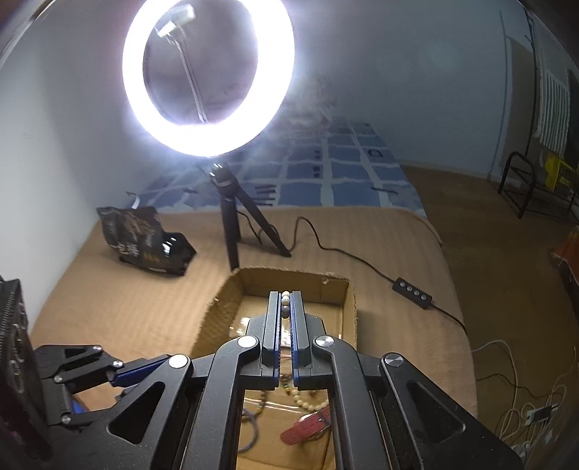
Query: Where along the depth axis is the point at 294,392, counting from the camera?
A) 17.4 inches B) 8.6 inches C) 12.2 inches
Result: B)
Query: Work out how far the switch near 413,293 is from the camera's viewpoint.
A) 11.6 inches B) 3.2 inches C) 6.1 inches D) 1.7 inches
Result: A)
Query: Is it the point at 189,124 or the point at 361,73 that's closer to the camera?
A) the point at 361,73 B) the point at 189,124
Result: B)
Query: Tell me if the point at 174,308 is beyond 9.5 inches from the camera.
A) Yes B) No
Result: A)
